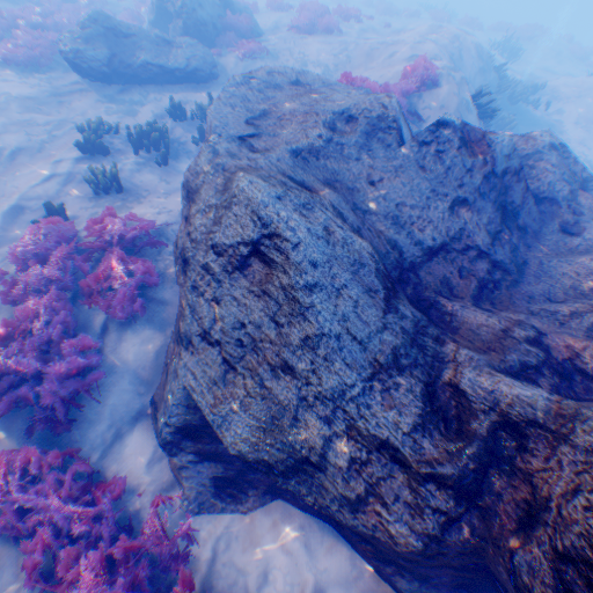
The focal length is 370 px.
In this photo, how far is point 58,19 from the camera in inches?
587

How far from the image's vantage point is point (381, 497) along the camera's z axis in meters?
3.99

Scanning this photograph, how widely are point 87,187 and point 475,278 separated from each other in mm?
9408

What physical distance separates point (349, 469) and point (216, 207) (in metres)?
3.82

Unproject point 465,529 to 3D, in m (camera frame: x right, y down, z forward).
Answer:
(1.68, 2.30, 3.79)

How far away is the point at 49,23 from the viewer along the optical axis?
1475 cm

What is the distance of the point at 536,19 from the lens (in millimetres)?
59790

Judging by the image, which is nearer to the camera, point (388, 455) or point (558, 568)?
point (558, 568)

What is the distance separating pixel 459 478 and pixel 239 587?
316 centimetres

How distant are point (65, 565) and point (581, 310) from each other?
7.61m

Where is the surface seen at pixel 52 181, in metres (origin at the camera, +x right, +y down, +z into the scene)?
(-6.29, -3.01, 9.56)

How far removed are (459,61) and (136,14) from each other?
53.3ft

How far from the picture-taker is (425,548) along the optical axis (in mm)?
3856

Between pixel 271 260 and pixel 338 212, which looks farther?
pixel 338 212

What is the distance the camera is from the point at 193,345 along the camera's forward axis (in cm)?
524

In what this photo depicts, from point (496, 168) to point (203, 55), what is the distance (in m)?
11.6

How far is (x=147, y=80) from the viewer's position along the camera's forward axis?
1269 centimetres

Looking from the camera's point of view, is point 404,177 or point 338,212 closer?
point 338,212

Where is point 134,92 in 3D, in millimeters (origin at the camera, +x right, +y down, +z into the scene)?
(-5596, -7130, 12579)

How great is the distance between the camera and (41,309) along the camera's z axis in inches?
254

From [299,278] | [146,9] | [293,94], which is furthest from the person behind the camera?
[146,9]

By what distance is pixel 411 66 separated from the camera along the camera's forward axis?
36.0 feet

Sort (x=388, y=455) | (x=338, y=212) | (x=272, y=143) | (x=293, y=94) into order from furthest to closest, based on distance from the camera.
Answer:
(x=293, y=94) → (x=272, y=143) → (x=338, y=212) → (x=388, y=455)
